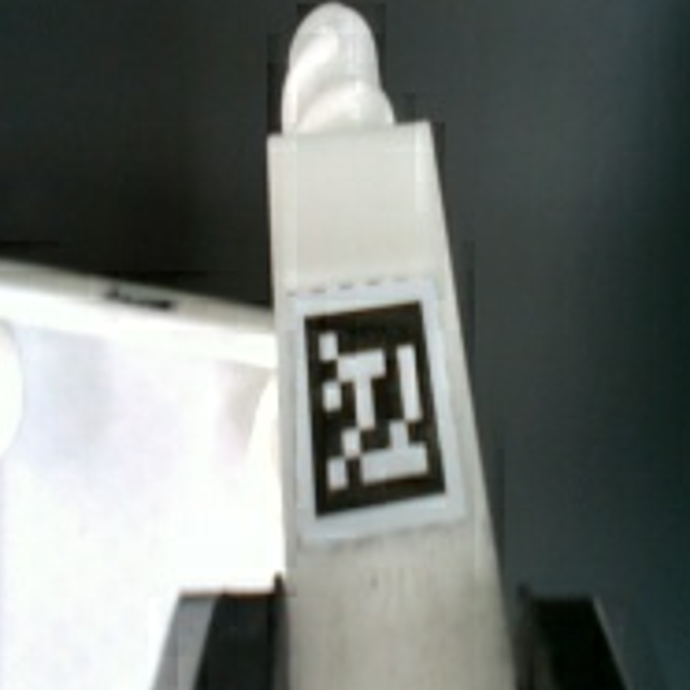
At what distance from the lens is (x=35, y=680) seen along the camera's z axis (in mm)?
222

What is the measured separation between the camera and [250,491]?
0.224 m

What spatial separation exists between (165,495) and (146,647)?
0.034 m

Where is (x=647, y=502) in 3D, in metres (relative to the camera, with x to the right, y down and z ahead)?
(0.126, 0.037, 0.241)

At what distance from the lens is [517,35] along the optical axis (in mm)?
224

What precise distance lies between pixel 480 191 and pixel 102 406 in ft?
0.488

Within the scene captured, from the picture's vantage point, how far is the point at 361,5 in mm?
218

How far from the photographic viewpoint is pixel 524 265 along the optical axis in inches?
9.06

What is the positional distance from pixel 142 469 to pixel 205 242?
0.052 metres

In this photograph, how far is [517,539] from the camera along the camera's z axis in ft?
0.780

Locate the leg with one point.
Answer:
(380, 268)

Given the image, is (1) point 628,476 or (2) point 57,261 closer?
(2) point 57,261

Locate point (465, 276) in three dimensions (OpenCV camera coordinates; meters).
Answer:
(0.047, -0.015, 0.228)

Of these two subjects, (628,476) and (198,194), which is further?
(628,476)

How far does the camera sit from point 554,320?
0.763 feet

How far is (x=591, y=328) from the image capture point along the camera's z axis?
0.234 m

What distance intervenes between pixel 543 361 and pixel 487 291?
0.093ft
